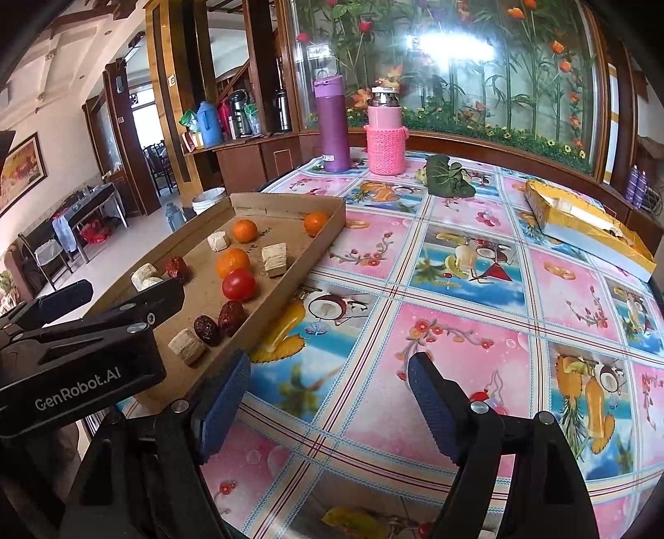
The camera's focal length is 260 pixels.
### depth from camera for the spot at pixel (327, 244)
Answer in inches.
11.1 inches.

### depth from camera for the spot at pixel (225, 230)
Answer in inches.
14.0 inches.

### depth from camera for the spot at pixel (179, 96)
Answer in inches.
52.1 inches.

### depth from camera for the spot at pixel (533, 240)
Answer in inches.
10.6 inches.

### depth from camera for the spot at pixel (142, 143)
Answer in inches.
111.2 inches.

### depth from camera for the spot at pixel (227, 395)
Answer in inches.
3.2 inches.

